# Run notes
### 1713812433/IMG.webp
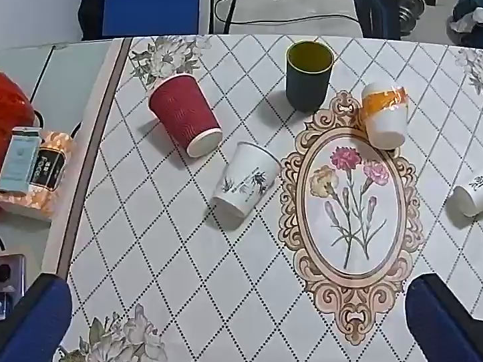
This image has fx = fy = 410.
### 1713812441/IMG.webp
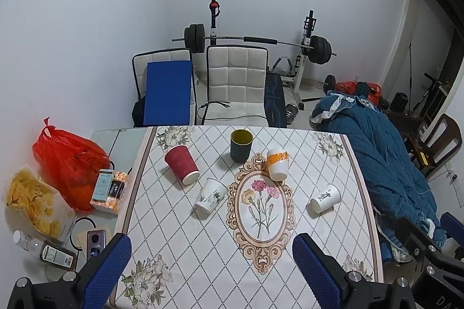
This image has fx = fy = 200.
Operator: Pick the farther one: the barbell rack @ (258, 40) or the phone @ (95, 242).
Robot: the barbell rack
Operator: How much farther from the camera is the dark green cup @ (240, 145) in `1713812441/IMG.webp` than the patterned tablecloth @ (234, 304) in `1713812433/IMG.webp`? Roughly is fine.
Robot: 8 centimetres
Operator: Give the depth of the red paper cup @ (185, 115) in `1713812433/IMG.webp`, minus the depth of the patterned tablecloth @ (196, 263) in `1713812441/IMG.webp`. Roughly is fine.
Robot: 9 centimetres
